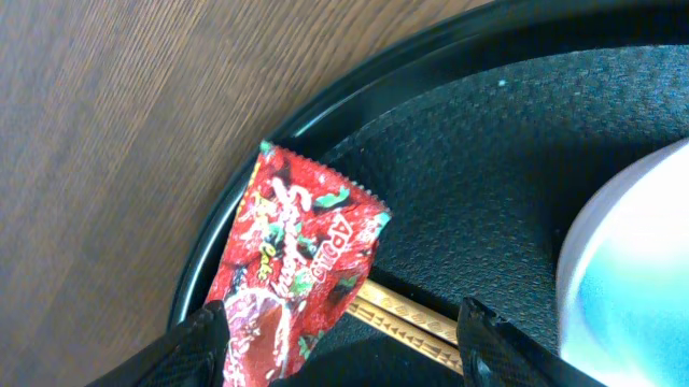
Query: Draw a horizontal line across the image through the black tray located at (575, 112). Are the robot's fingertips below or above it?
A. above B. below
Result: B.
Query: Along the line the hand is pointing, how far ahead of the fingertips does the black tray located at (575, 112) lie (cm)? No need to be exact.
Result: 5 centimetres
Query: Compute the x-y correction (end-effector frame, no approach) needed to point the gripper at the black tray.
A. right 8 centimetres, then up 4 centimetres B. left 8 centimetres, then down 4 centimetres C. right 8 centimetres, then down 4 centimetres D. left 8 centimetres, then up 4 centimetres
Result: A.
